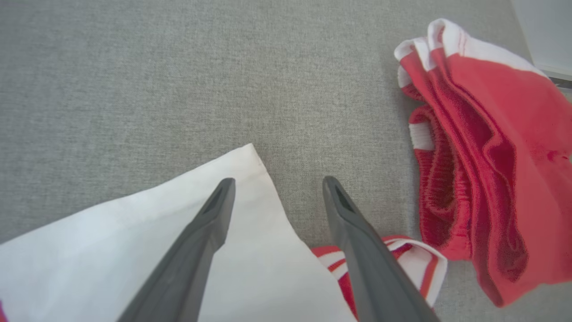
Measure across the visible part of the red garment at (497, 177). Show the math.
Actual size ≈ 14.3 cm
Opposite edges: (477, 39), (516, 299)
Apparent size = √((516 − 477)² + (299 − 39)²) = 263 px
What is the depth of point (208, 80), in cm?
12.9
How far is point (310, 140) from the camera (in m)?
0.133
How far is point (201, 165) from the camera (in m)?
0.120
